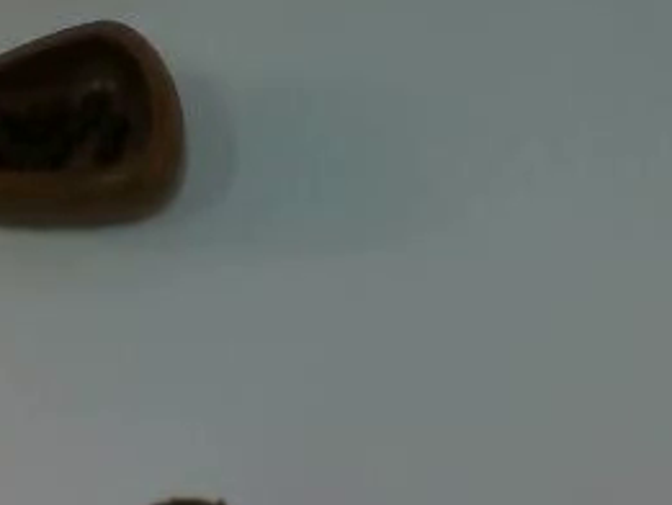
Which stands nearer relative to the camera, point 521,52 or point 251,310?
point 251,310

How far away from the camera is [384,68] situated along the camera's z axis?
1.764ft

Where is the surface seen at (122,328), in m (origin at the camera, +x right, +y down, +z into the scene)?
(-0.064, 0.023, 0.473)

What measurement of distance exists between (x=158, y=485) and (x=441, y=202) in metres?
0.131

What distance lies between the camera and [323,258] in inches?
19.17

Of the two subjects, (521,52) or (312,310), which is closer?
(312,310)

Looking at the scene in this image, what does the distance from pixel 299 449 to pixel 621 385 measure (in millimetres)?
95

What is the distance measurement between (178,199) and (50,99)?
5.5 cm

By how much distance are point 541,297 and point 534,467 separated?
5.9 centimetres

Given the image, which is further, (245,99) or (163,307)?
(245,99)

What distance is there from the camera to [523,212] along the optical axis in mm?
496

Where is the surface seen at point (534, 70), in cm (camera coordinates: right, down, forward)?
(6.8, -6.2, 53.5)

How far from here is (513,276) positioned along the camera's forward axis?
481 millimetres

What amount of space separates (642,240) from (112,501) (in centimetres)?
18.0

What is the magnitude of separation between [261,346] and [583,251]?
4.10 inches

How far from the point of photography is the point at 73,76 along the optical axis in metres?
0.509

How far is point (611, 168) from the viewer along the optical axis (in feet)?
1.662

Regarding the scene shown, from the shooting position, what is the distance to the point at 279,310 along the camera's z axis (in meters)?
0.475

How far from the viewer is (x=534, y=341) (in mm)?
466

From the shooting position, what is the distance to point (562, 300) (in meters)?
0.475

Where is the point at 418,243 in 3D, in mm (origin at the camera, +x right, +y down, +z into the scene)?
(26, -3, 489)
